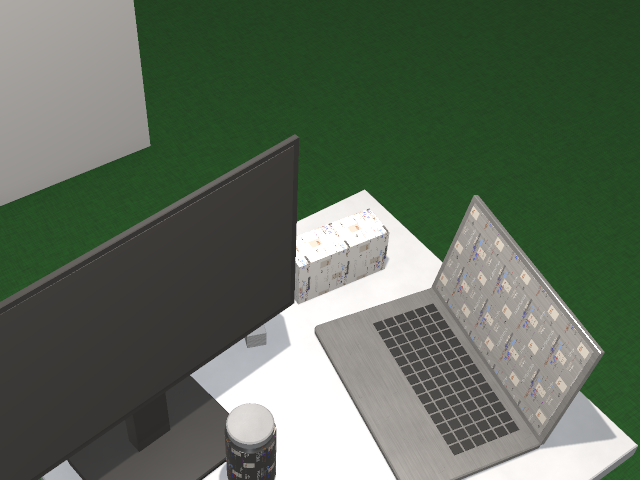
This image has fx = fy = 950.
The box seen at 339,254 vs the monitor seen at 147,332, which is nearer the lens? -> The monitor.
For the laptop seen at 464,359 and the jar seen at 250,443, whose distance to the camera is larger? -> The laptop.
How far does the point at 407,350 lie from the point of view of this shot? -> ~1.50 m.
is the point at 458,174 behind the point at 601,383 depth-wise -> Yes.
How far away does the point at 121,475 sit from the point where this was shot? -> ~1.34 m.
the depth at the point at 74,50? -> ~2.58 m.
